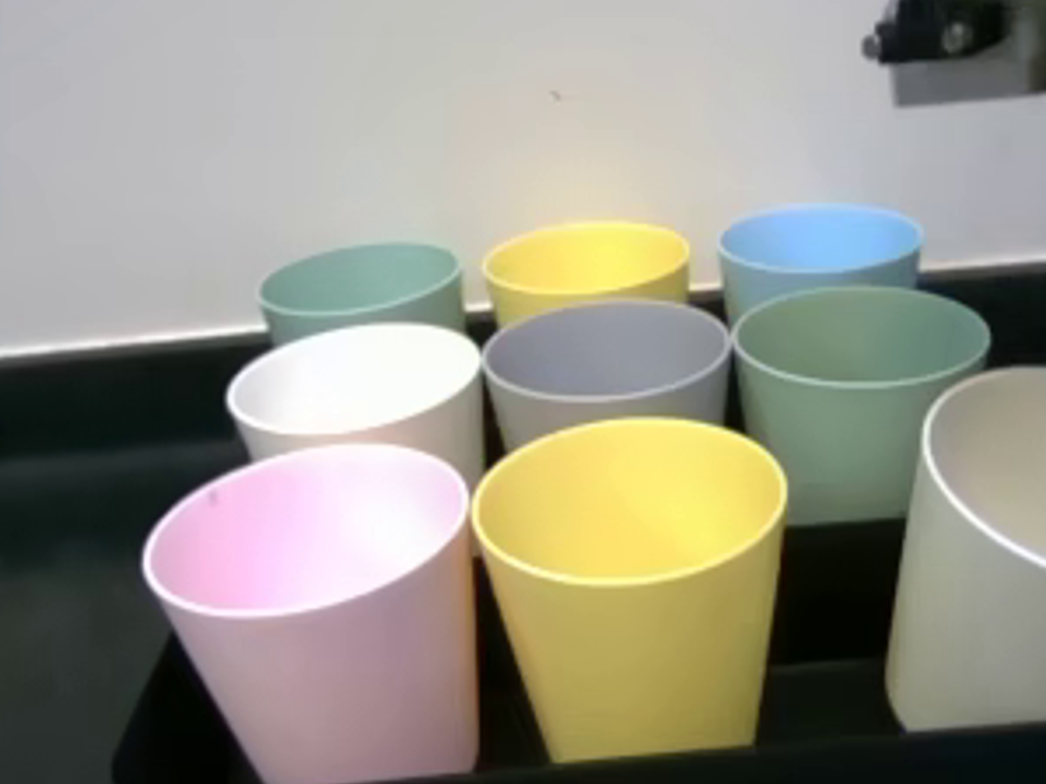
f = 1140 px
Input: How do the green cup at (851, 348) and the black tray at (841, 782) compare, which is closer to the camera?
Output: The black tray
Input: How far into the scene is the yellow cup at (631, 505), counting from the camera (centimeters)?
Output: 32.6cm
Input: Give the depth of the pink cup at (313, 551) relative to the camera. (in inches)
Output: 12.6in
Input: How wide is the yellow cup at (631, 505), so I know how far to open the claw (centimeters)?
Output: 6.7cm
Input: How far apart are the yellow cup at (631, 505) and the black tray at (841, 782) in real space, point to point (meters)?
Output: 0.098m
